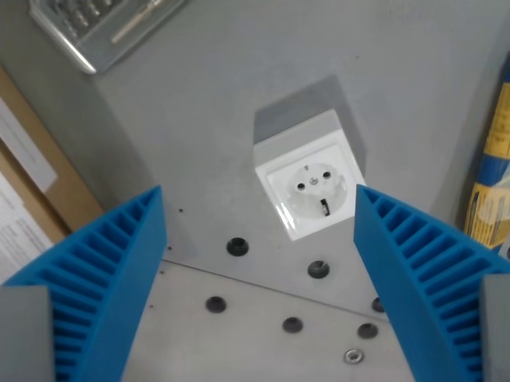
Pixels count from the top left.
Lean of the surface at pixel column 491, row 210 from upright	71°
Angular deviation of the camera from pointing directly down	24°
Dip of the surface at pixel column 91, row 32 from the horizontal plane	4°
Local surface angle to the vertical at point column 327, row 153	89°
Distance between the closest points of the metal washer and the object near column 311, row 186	15.6 cm
